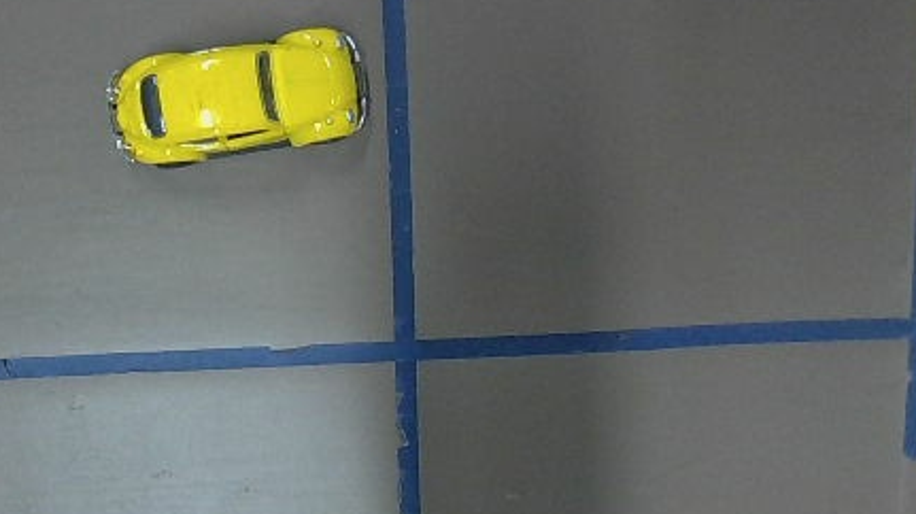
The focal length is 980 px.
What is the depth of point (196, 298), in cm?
46.4
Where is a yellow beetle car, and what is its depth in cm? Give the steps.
Location: (183, 109)
Edges: (110, 119), (364, 77)
Apparent size = √((364 − 110)² + (119 − 77)²) = 257 px
Actual size ≈ 11.3 cm
Distance from the camera = focal length × actual size / apparent size = 980 × 11.3 / 257 = 43.1 cm
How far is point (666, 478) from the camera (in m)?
0.476
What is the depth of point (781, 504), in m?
0.478
